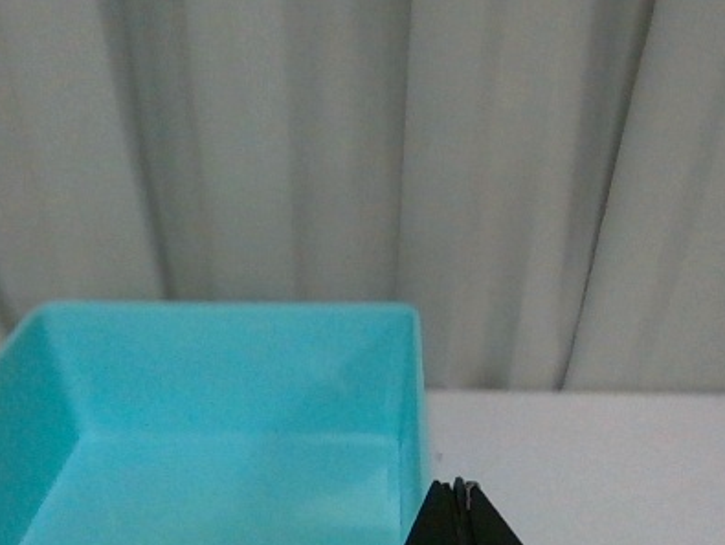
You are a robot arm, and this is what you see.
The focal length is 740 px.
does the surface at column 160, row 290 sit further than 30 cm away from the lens yes
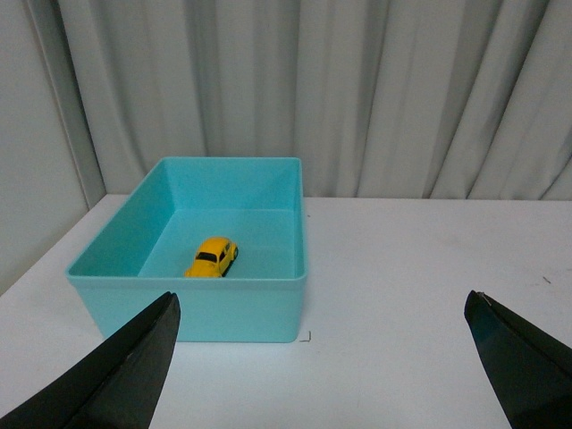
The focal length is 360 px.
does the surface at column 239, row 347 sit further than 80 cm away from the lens no
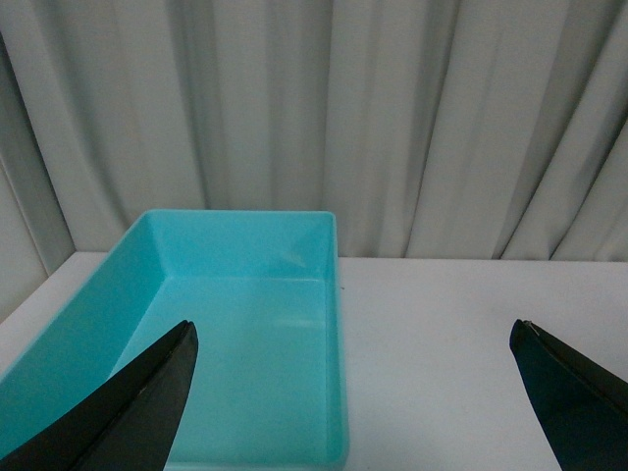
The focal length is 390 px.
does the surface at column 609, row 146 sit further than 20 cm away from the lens yes
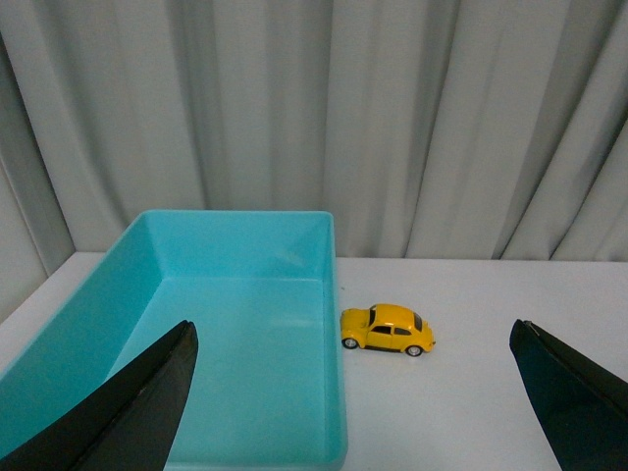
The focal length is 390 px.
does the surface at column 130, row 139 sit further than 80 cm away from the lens no
